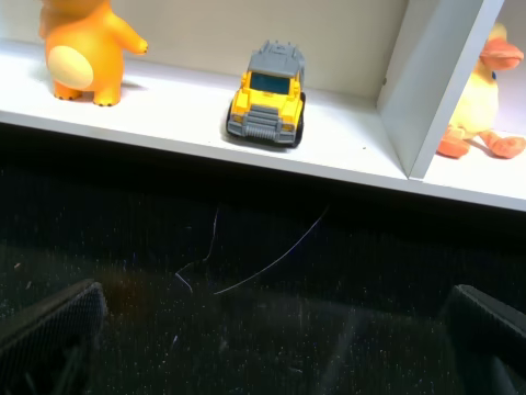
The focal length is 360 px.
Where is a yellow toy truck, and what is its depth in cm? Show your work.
Position in the image: (269, 93)
Opposite edges: (241, 85), (303, 99)
Size in pixels = √((303 - 241)² + (99 - 85)²) = 64 px
Actual size ≈ 5.3 cm
Depth = focal length × actual size / size in pixels = 360 × 5.3 / 64 = 29.8 cm
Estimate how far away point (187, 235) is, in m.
0.345
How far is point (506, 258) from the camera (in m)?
0.376
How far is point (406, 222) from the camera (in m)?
0.409
